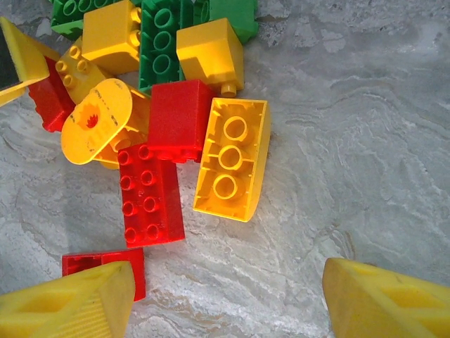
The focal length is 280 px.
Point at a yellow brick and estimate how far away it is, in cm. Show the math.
Position in the image: (209, 51)
Edges: (202, 23), (220, 92)
Apparent span = sqrt((220 - 202)**2 + (92 - 23)**2) = 71 px
Physical span ~ 3.9 cm
Depth = focal length * physical span / apparent span = 280 * 3.9 / 71 = 15.4 cm
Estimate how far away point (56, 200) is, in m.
0.222
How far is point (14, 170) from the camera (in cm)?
24.5
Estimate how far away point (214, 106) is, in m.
0.152
